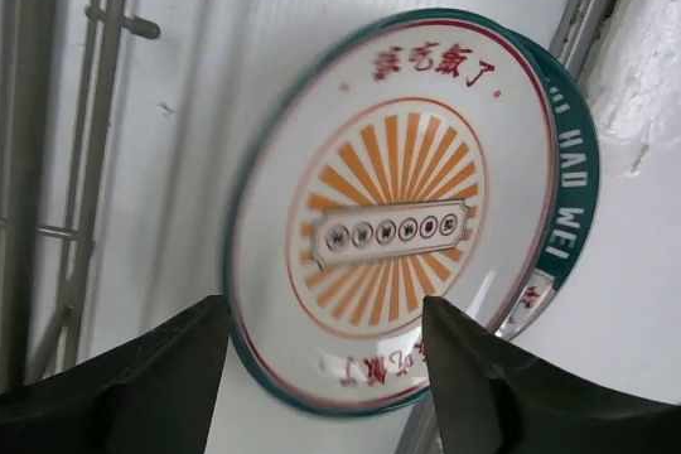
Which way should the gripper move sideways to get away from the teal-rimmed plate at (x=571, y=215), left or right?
left
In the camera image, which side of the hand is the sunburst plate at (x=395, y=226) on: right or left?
right
